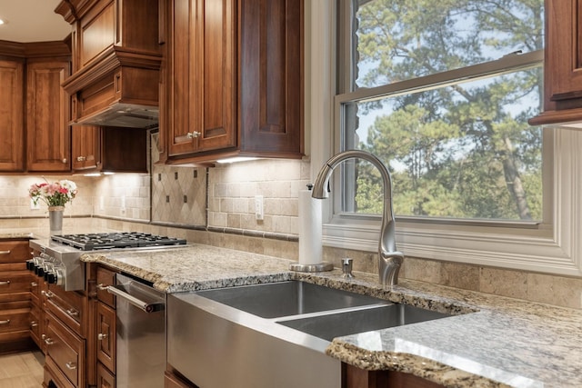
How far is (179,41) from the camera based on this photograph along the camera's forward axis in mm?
2623

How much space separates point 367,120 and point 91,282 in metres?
1.60

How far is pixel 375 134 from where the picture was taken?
2.14 meters

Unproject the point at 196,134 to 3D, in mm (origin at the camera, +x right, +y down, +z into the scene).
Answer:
(-433, -276, 2424)

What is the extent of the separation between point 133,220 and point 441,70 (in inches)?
117

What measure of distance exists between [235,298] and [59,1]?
2.97 metres

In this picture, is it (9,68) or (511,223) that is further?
(9,68)

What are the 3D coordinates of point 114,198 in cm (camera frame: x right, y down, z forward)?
(-155, 4, 462)

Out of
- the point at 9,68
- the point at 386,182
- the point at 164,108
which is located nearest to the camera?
the point at 386,182

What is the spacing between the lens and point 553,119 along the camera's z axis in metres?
1.01

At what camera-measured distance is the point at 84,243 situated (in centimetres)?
288

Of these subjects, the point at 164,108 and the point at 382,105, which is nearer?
the point at 382,105

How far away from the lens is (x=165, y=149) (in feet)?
9.15

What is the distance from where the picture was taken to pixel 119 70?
2.89 metres

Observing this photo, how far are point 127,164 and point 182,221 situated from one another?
0.87 metres

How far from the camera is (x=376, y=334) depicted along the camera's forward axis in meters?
1.07

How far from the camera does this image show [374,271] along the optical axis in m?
1.97

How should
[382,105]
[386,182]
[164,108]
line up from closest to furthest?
[386,182]
[382,105]
[164,108]

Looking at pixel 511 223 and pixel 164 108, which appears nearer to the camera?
pixel 511 223

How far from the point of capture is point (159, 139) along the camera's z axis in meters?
2.83

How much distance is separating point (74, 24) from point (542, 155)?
3.43m

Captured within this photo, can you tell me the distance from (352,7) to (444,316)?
4.50 feet

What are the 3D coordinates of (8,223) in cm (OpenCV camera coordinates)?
(-264, 28, 491)
